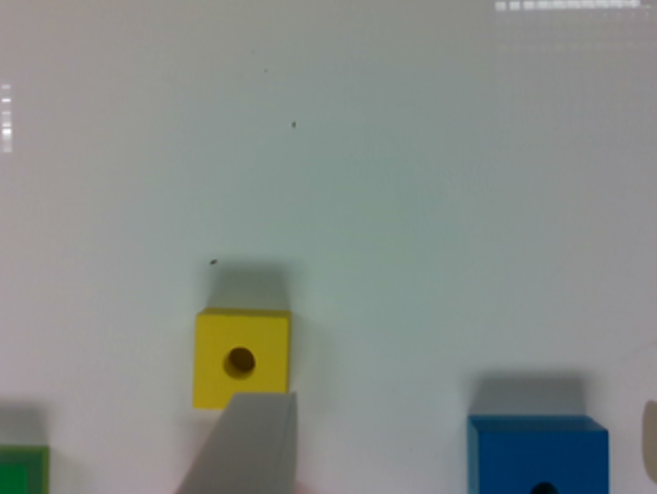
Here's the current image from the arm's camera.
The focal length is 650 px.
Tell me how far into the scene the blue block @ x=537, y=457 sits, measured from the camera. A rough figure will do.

33 centimetres.

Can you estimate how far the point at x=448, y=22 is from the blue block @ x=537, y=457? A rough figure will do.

24 centimetres.

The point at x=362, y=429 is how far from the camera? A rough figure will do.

37 centimetres.

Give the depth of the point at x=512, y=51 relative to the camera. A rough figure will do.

37 centimetres.

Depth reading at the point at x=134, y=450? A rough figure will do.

37 centimetres.

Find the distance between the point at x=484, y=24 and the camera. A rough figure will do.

37 centimetres.

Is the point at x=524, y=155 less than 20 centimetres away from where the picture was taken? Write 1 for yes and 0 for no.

0

